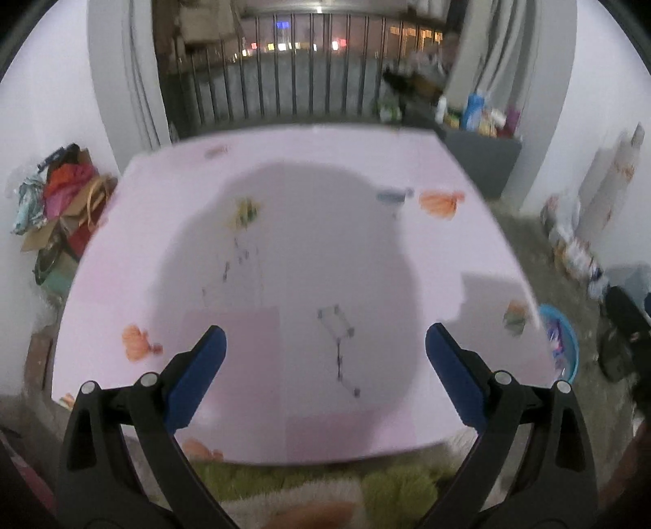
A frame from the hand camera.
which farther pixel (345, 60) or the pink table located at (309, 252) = pixel (345, 60)
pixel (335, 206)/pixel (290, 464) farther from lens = pixel (335, 206)
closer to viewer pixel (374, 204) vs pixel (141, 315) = pixel (141, 315)
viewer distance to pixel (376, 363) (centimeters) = 19.6
